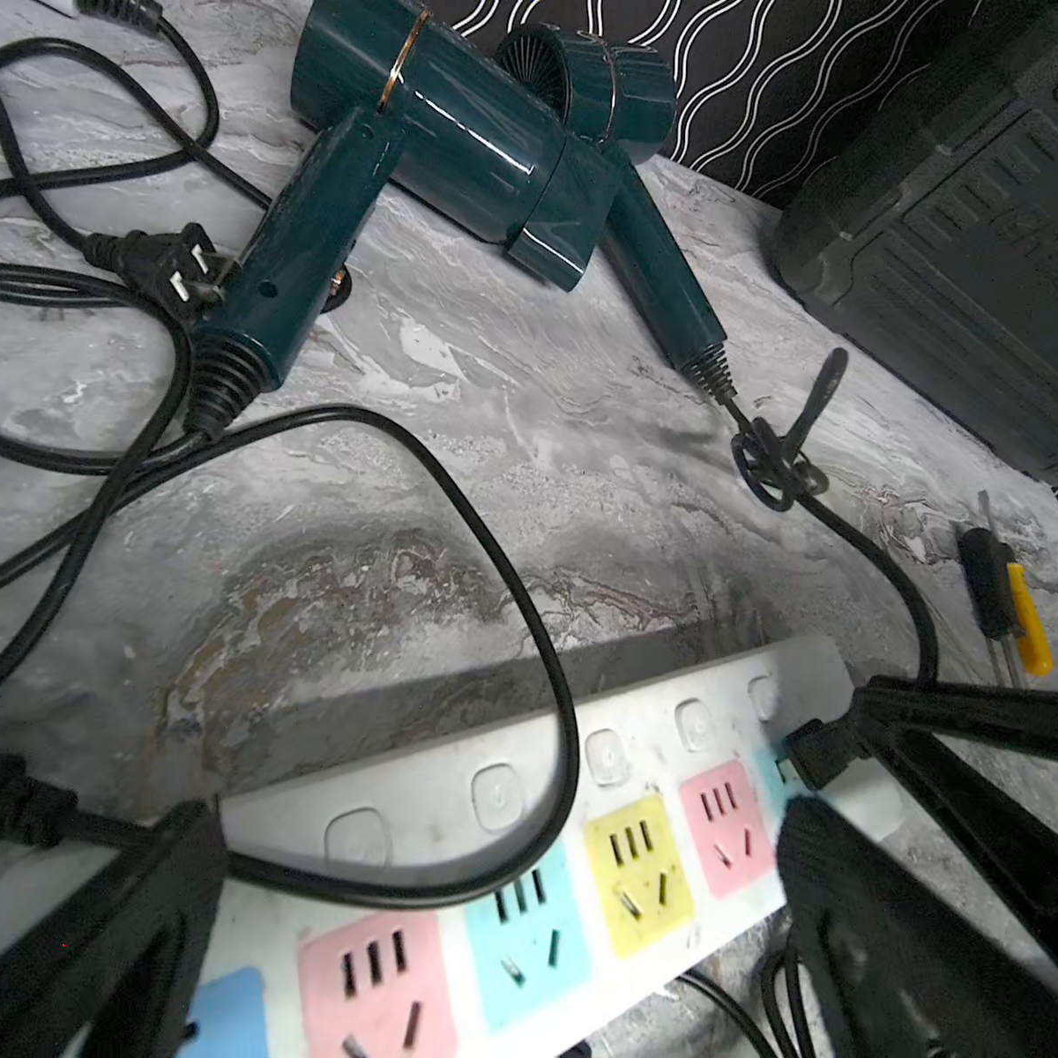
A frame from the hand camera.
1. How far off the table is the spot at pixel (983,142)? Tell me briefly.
Its height is 14.0 centimeters.
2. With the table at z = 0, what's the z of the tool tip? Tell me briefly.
The drop is 10.3 centimeters.
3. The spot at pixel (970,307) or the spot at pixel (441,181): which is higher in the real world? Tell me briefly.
It's the spot at pixel (970,307).
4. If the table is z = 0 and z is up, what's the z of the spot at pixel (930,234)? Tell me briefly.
It's 9.1 centimeters up.
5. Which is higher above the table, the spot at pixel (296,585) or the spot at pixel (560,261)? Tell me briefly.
The spot at pixel (560,261) is higher.
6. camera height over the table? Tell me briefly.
It's 19.9 centimeters up.
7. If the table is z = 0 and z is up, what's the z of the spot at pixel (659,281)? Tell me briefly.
Its height is 2.5 centimeters.
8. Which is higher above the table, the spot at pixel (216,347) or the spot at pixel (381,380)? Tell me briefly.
The spot at pixel (216,347) is higher.
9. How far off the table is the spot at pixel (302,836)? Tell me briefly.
It's 2.9 centimeters up.
